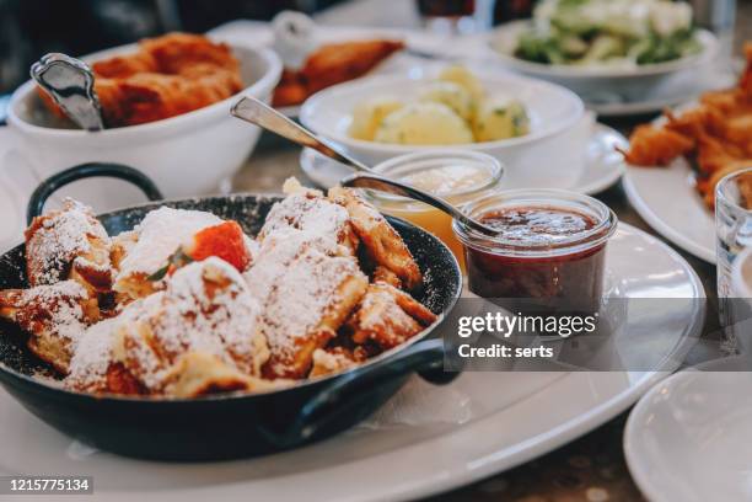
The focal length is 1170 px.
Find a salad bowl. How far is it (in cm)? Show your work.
Pixel: (599, 73)
Endpoints: (493, 58), (712, 60)
Span in pixels = √((712 − 493)² + (60 − 58)²) = 219 px
Physical span ≈ 16.0 cm
Depth = focal length × physical span / span in pixels = 1170 × 16.0 / 219 = 85.5 cm
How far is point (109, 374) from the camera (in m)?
0.488
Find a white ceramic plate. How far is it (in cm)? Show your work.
Pixel: (587, 183)
Endpoints: (302, 169), (622, 161)
Span in pixels = √((622 − 302)² + (169 − 161)²) = 320 px
Physical span ≈ 19.9 cm
Depth = focal length × physical span / span in pixels = 1170 × 19.9 / 320 = 72.8 cm
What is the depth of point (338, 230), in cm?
53.2
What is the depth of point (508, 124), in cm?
73.3
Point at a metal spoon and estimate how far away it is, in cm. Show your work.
Pixel: (331, 151)
Endpoints: (235, 105), (493, 235)
Span in pixels = √((493 − 235)² + (235 − 105)²) = 289 px
Physical span ≈ 14.6 cm
Depth = focal length × physical span / span in pixels = 1170 × 14.6 / 289 = 59.1 cm
